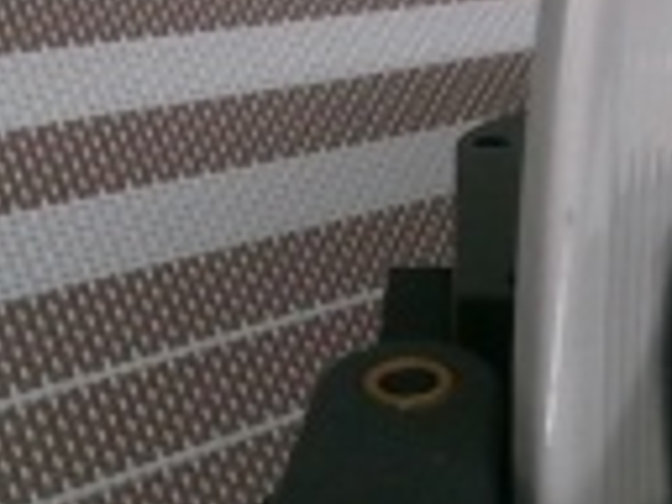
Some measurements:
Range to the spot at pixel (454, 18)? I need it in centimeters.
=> The distance from the camera to the spot at pixel (454, 18) is 19.6 centimetres.
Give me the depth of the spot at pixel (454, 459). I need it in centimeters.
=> The distance from the camera to the spot at pixel (454, 459) is 6.9 centimetres.
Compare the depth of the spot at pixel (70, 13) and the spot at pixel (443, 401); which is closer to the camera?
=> For the spot at pixel (70, 13) versus the spot at pixel (443, 401), closer to the camera is the spot at pixel (443, 401).
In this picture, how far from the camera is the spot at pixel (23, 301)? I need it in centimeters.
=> Judging by eye, the spot at pixel (23, 301) is 14.5 centimetres from the camera.
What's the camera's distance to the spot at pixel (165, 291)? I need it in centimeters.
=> From the viewpoint of this photo, the spot at pixel (165, 291) is 15.3 centimetres away.
